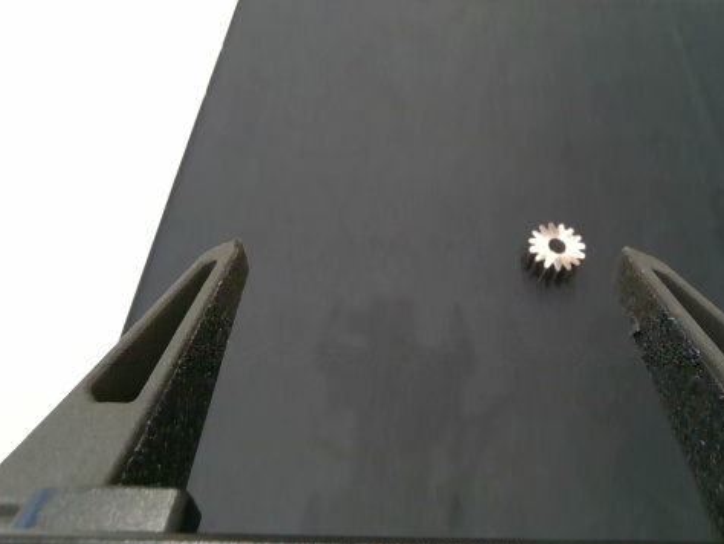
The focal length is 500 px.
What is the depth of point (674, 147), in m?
0.547
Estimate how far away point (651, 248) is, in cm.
48.0
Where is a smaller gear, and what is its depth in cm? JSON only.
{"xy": [558, 246], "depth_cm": 44.8}
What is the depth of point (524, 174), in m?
0.523
